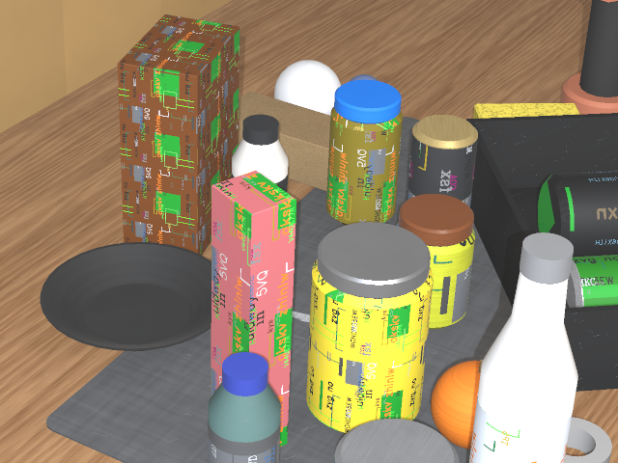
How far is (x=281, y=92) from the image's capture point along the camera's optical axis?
56.75 inches

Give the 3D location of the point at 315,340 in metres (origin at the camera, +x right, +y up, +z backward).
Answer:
(0.004, -0.078, -1.056)

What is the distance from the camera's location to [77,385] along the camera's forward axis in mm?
1120

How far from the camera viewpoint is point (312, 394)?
108.2 cm

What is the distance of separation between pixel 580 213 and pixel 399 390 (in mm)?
269

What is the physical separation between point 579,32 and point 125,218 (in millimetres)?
664

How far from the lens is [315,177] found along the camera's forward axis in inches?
53.85

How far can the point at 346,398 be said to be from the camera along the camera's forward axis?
3.468 ft

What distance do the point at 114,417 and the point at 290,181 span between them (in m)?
0.370

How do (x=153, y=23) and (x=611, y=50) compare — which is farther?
(x=153, y=23)

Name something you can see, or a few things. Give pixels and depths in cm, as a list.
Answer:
- box (177, 128): 120.2 cm
- plate (130, 296): 121.0 cm

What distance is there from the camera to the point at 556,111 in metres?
1.445

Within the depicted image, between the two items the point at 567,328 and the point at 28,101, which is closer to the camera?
the point at 567,328

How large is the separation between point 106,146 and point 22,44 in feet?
0.490

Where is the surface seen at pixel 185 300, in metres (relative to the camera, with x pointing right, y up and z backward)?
(-0.100, -0.056, -1.208)

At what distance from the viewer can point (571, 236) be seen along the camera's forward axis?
123.4 cm

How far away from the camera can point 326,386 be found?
106.2 cm
